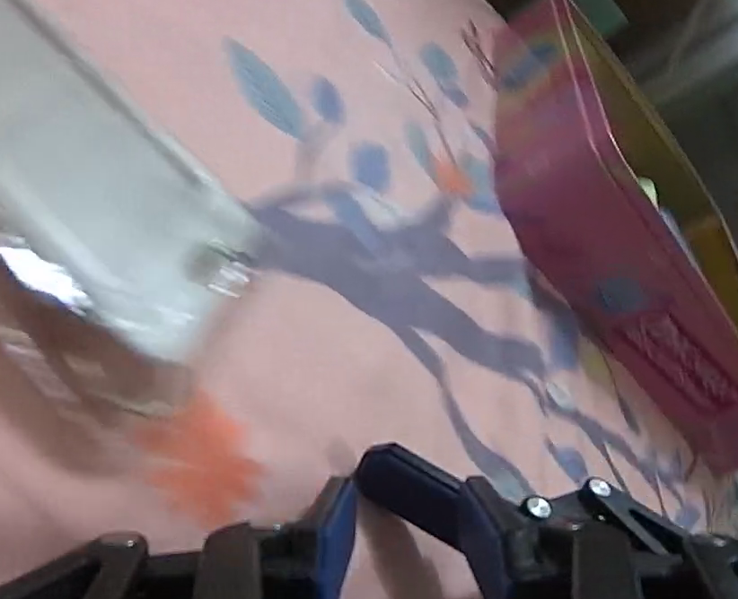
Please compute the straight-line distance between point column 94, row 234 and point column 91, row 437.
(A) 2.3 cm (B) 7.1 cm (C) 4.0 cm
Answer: C
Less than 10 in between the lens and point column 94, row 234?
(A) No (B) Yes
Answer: B
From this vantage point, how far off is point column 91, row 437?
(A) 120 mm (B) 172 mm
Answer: A
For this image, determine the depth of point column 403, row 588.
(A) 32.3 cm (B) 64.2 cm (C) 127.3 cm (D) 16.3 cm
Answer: D
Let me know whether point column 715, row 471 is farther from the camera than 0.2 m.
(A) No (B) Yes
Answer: B
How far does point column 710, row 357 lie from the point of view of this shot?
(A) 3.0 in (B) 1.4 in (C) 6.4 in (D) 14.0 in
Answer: D
